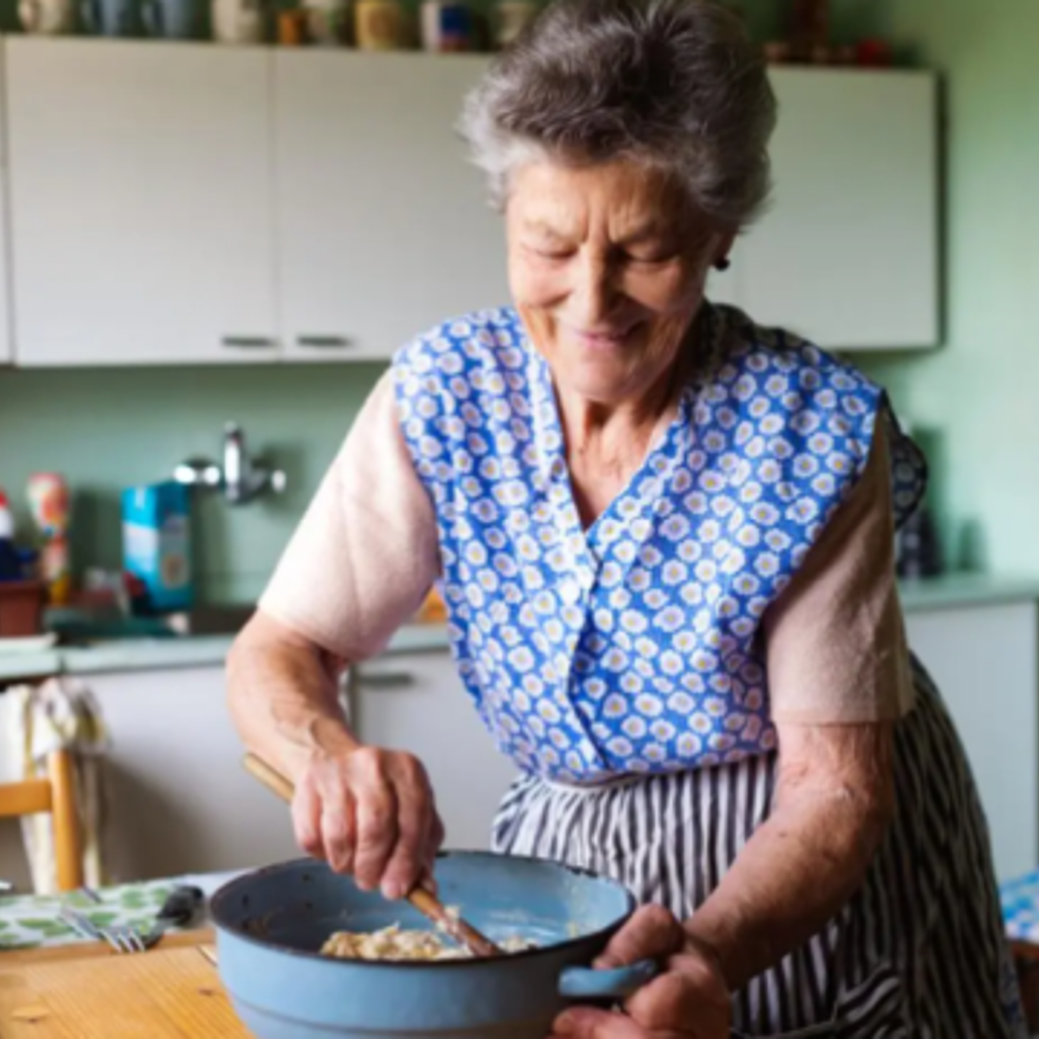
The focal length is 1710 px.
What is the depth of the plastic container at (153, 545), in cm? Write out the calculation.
Edges: (157, 481), (161, 611)
Real size ≈ 25.3 cm
Size in pixels = √((161 - 157)² + (611 - 481)²) = 130 px
Distance from the camera = focal length × real size / size in pixels = 1710 × 25.3 / 130 = 332.8 cm
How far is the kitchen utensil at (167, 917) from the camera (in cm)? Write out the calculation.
Edges: (114, 948), (204, 892)
Real size ≈ 9.2 cm
Size in pixels = √((204 - 114)² + (948 - 892)²) = 106 px
Distance from the camera = focal length × real size / size in pixels = 1710 × 9.2 / 106 = 148.4 cm
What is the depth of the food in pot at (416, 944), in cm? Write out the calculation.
Edges: (322, 944), (540, 942)
Real size ≈ 14.6 cm
Size in pixels = √((540 - 322)² + (944 - 942)²) = 218 px
Distance from the camera = focal length × real size / size in pixels = 1710 × 14.6 / 218 = 114.5 cm
